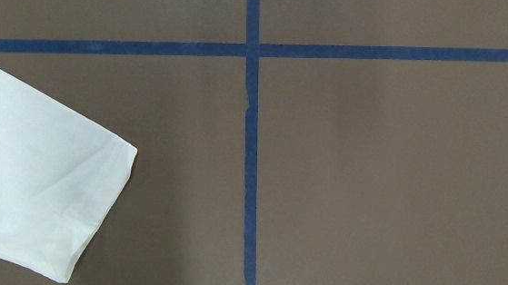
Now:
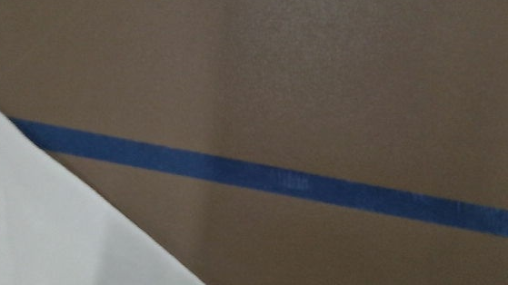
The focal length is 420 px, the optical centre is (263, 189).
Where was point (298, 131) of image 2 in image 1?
[89, 19]
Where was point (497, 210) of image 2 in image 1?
[192, 42]
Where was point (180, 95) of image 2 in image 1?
[27, 12]
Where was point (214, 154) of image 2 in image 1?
[50, 38]
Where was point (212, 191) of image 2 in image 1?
[53, 57]
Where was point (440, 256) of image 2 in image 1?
[168, 69]
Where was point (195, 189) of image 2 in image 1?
[45, 57]
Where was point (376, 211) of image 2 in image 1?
[134, 52]
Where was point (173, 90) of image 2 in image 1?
[23, 10]
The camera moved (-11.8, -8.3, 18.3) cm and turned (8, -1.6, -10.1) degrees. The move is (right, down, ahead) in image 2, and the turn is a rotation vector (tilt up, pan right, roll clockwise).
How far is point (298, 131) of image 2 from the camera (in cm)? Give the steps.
Same point in image 1: (89, 19)
Lens distortion: small
With the camera's turn undone = (89, 19) rotated by (-8, 1.6, 10.1) degrees = (136, 60)
Parallax in x = 136 - 298 = -162 px
Pixels from centre = 136 - 263 = -127 px
Depth = (focal length * move right - pixels from centre * move ahead) / parallax = (420 * (-11.8) - (-127) * 18.3) / (-162) = (-4956 - (-2324.1)) / (-162) = -2631.9 / (-162) = 16.2 cm
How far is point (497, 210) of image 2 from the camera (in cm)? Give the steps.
Same point in image 1: (192, 42)
Lens distortion: small
With the camera's turn undone = (192, 42) rotated by (-8, 1.6, 10.1) degrees = (227, 97)
Parallax in x = 227 - 497 = -270 px
Pixels from centre = 227 - 263 = -36 px
Depth = (focal length * move right - pixels from centre * move ahead) / parallax = (420 * (-11.8) - (-36) * 18.3) / (-270) = (-4956 - (-658.8)) / (-270) = -4297.2 / (-270) = 15.9 cm
